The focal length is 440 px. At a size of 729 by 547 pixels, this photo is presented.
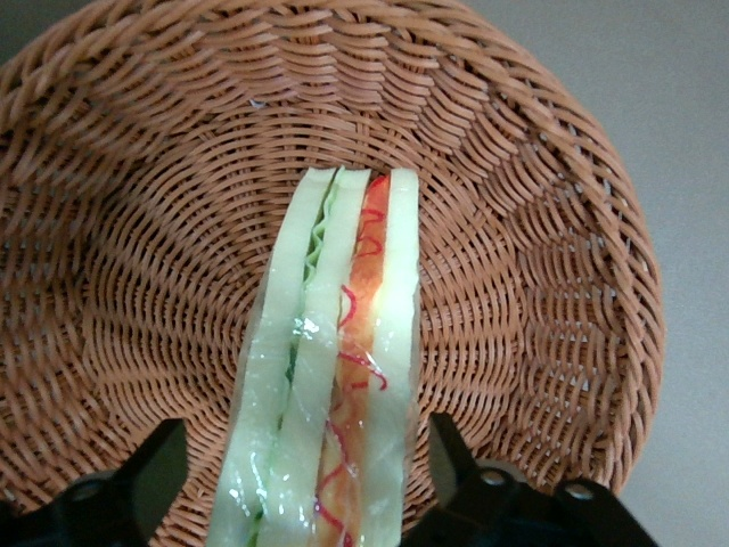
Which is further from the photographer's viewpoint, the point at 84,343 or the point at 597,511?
the point at 84,343

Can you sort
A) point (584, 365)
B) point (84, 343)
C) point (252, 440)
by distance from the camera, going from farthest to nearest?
point (84, 343) > point (584, 365) > point (252, 440)

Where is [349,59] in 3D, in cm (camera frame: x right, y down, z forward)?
(-0.7, -8.0, 16.1)

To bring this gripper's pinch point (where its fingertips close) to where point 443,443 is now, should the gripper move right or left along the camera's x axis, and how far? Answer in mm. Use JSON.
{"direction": "right", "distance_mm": 34}

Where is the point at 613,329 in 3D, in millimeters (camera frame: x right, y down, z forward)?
(95, 20, 171)

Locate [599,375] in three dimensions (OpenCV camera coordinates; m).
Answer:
(0.095, 0.039, 0.180)

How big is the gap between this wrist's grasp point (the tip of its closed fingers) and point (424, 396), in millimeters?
64

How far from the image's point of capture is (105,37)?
14.3 cm

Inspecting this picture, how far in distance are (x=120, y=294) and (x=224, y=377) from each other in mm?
63

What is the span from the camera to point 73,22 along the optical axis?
144mm

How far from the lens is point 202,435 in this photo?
0.225 metres

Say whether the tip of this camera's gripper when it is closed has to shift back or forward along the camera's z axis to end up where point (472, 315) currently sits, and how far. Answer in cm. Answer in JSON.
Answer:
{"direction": "forward", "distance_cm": 4.3}

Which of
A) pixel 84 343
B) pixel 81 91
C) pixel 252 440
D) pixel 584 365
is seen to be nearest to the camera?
pixel 252 440

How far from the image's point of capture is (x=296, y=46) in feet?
0.521

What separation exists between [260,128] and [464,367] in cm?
14.3

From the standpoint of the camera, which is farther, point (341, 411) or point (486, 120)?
point (486, 120)

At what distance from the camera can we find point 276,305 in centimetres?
14.3

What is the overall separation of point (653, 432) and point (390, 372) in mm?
190

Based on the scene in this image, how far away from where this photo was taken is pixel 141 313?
0.209 metres

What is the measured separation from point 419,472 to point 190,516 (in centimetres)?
12.2

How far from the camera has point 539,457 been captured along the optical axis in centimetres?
20.1

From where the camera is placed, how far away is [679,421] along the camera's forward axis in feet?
0.780

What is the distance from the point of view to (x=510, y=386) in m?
0.218

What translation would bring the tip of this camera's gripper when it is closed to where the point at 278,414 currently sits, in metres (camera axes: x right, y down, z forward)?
(-0.013, -0.014, -0.037)

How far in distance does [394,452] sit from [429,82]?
0.417 feet

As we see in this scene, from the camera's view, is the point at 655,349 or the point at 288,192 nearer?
the point at 655,349

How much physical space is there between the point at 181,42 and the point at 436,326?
0.496 feet
